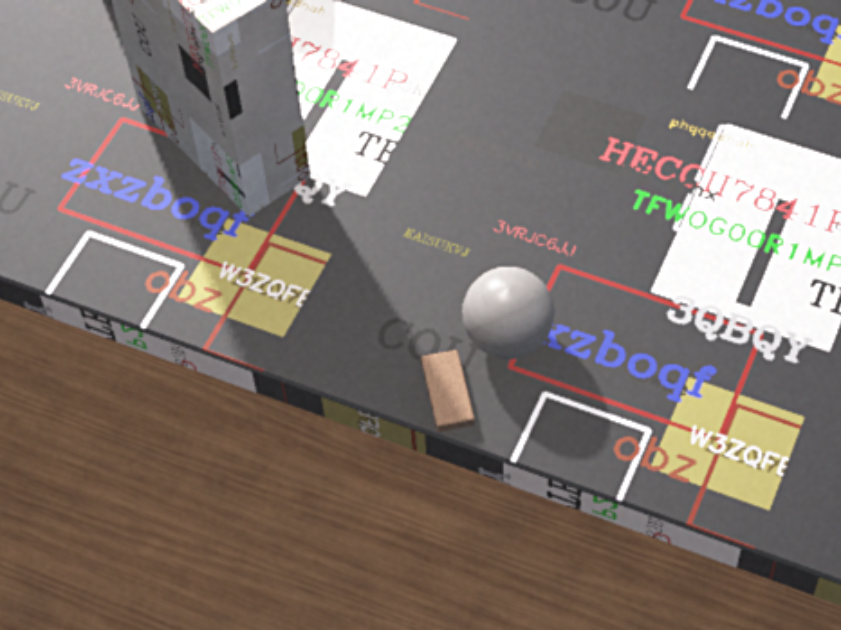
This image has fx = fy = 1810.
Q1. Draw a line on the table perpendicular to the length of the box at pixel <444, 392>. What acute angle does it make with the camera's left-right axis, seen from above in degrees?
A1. 7

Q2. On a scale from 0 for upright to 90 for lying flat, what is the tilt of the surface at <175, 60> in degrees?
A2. 0

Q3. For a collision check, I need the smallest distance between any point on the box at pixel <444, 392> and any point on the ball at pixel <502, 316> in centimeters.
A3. 1.2

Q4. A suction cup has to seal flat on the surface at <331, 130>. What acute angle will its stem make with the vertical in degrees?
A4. 0

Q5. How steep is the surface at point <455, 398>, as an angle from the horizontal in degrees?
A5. 0

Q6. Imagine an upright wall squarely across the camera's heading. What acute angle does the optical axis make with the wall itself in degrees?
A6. 34

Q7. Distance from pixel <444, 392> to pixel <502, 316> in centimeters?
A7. 6.1

